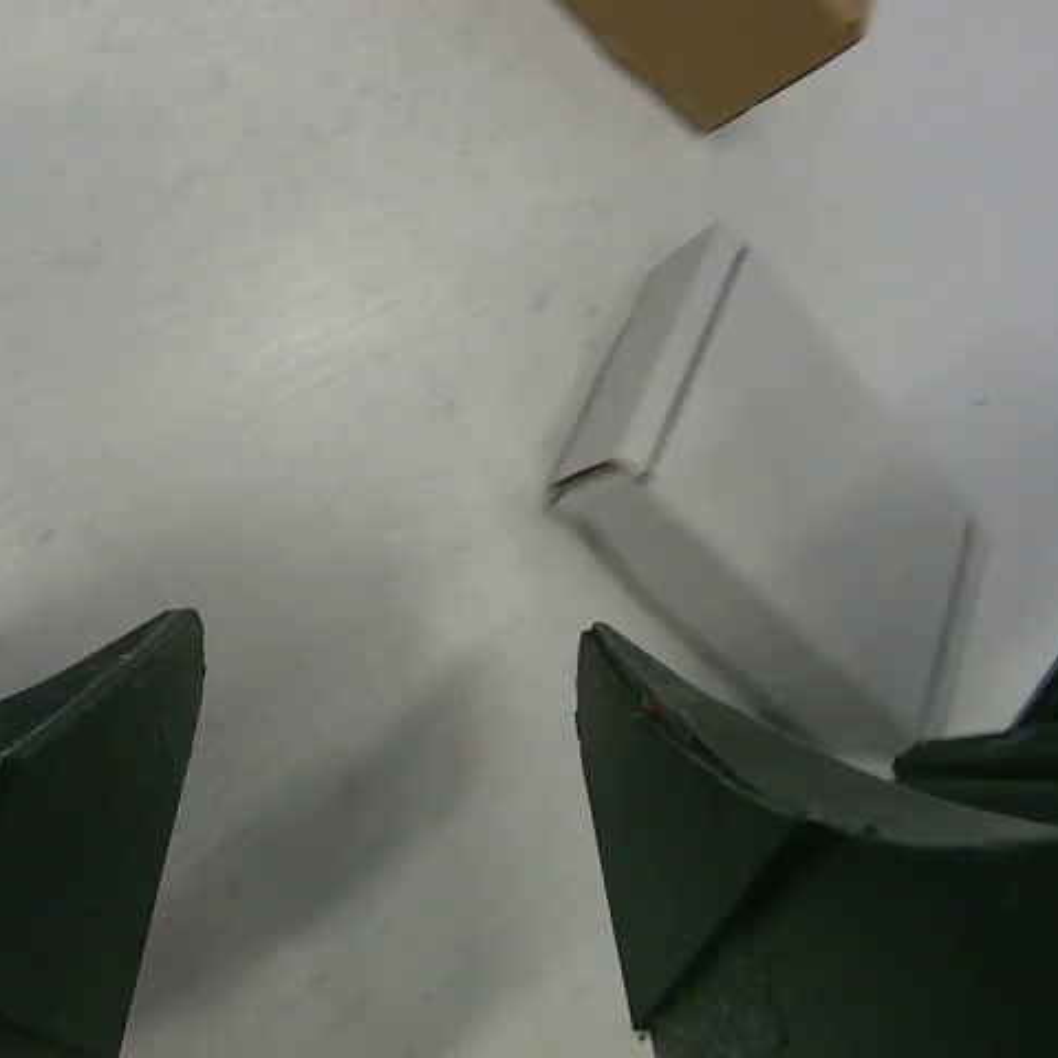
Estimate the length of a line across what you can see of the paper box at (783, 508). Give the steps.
Physical size ≈ 12.8 cm
Edge pixels: (617, 342), (949, 674)
Size in the image = sqrt((949 - 617)^2 + (674 - 342)^2) = 470 px
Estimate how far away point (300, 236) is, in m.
0.19
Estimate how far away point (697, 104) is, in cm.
24.5
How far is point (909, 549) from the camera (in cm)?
23.2
